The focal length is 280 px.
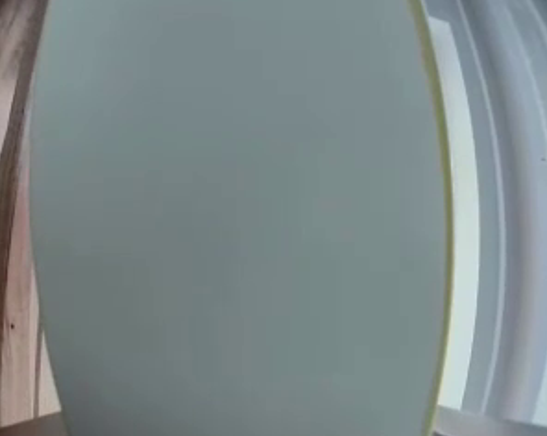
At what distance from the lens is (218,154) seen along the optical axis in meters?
0.057

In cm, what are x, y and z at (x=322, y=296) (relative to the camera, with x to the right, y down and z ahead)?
(1.1, 1.7, 5.9)

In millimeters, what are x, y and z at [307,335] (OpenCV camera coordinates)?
(8, 26, 58)

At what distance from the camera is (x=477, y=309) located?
0.965 meters

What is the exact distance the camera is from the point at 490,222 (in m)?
1.039

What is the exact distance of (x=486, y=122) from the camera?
1.132 metres

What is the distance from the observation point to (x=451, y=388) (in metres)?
0.949

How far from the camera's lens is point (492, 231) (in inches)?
40.71

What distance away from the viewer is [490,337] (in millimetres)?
958

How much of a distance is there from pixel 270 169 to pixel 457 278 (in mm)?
1330

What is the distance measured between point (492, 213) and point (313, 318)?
1358 mm

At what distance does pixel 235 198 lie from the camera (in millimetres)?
57

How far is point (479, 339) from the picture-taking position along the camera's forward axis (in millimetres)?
947

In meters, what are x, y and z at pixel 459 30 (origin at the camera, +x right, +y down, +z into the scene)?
(0.979, -1.009, 1.224)
